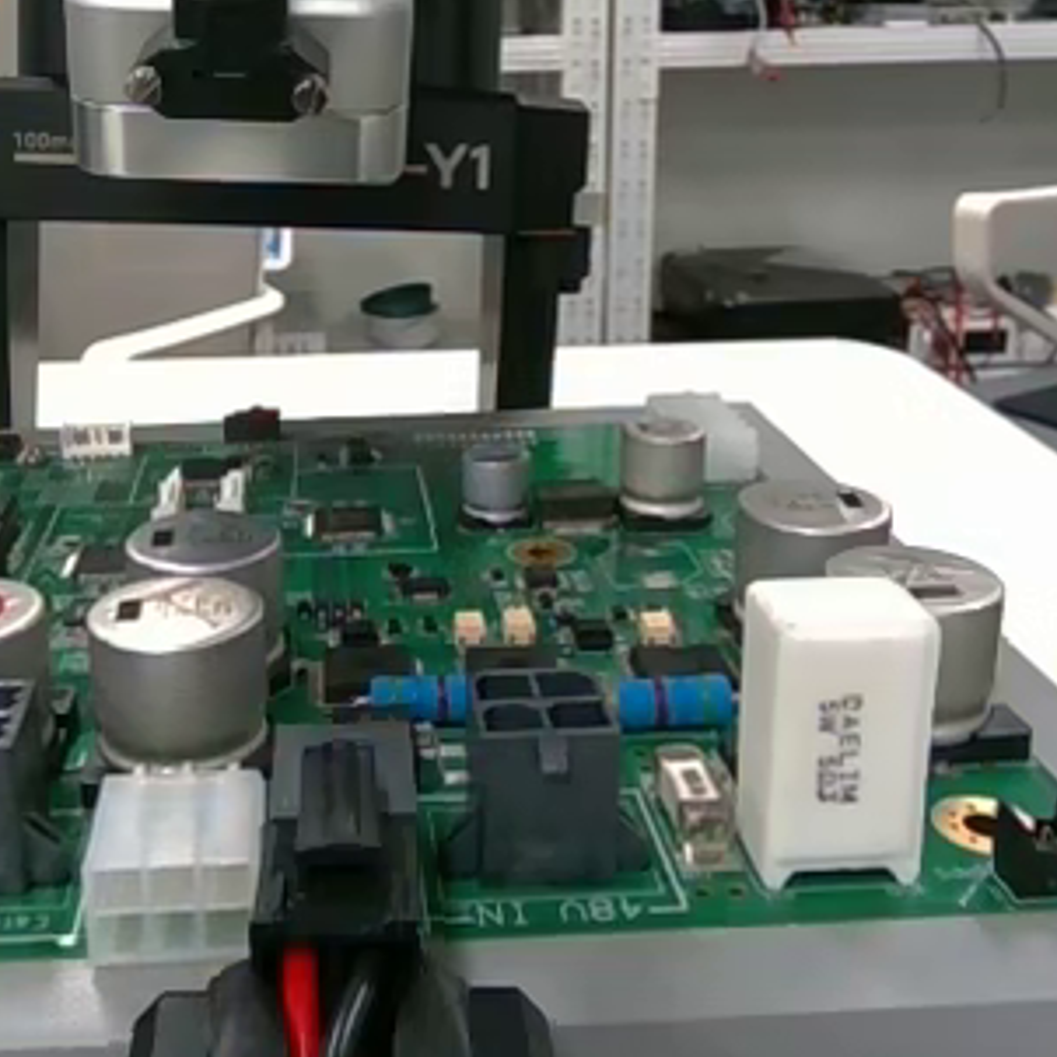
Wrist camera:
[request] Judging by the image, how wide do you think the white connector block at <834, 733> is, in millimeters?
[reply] 16 millimeters.
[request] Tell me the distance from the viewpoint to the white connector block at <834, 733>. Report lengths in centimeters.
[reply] 11.9 centimeters.
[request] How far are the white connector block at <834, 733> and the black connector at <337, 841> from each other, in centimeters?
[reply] 4.5 centimeters.
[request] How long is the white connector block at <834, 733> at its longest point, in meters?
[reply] 0.025 meters.
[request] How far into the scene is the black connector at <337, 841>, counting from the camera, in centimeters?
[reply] 11.0 centimeters.
